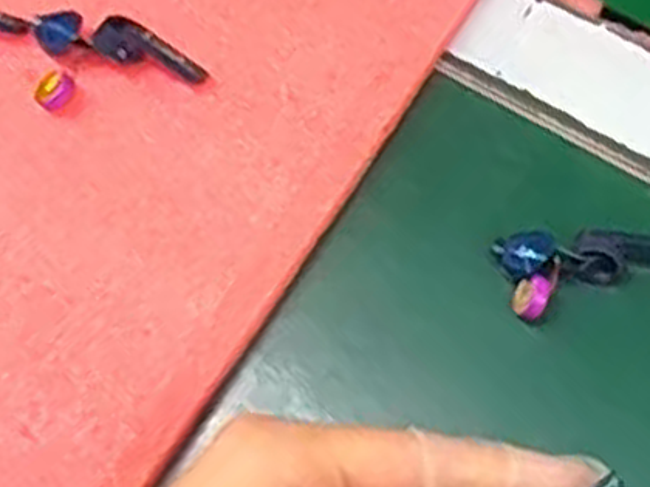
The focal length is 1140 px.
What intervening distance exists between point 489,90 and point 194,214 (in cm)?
9.5

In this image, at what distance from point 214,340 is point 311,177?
54 millimetres

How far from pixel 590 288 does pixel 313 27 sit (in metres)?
0.116

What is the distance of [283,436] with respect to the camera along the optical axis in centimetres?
25.4

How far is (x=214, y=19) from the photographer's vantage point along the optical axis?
1.156ft

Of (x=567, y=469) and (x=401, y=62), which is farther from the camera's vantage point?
(x=401, y=62)

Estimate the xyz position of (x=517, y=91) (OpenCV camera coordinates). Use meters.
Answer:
(0.059, -0.046, 0.340)

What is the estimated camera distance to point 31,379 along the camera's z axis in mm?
320

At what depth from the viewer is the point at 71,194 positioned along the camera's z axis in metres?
0.339

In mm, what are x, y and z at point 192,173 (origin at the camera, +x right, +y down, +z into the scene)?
(-37, -21, 336)

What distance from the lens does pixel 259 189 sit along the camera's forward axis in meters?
0.330

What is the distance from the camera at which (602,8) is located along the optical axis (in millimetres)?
346

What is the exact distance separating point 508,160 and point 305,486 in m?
0.126

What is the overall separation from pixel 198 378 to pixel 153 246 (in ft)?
0.133

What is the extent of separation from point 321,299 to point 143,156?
67mm

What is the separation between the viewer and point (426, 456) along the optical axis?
0.258 m

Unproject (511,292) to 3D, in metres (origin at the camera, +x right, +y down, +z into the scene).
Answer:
(0.053, 0.014, 0.317)

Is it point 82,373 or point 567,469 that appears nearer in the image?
point 567,469

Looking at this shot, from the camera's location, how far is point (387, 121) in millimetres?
335

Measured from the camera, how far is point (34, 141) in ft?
1.138
